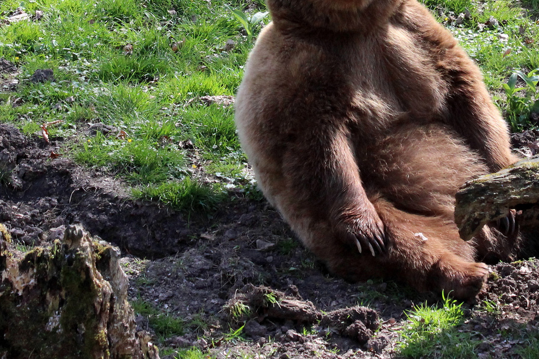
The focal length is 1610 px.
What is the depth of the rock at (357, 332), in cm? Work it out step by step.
Opposite edges: (349, 325), (367, 342)
Actual size ≈ 11.8 cm
Size in pixels = √((367 − 349)² + (342 − 325)²) = 25 px
Distance from the camera = focal length × actual size / size in pixels = 1610 × 11.8 / 25 = 759.9 cm
